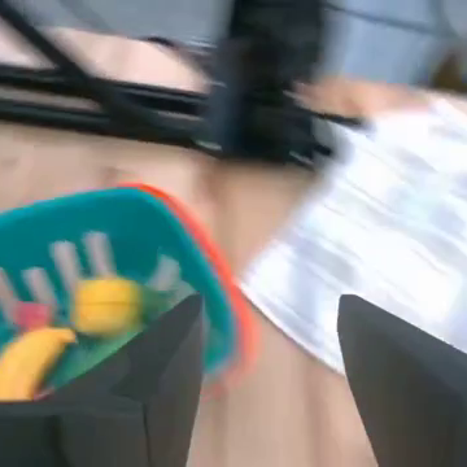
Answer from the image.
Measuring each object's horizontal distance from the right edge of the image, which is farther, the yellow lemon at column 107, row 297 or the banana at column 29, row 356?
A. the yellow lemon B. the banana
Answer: B. the banana
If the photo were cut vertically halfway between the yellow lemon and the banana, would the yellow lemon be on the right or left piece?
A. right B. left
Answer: A. right
